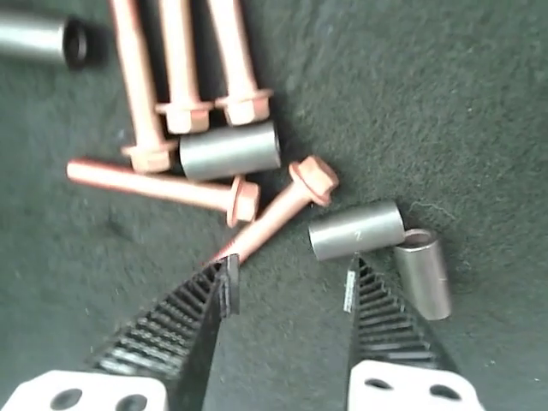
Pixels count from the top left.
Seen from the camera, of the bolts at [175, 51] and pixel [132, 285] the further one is pixel [132, 285].
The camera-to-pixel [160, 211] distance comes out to 19 cm.
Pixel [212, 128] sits 17 cm from the camera.
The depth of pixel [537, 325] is 19 cm.
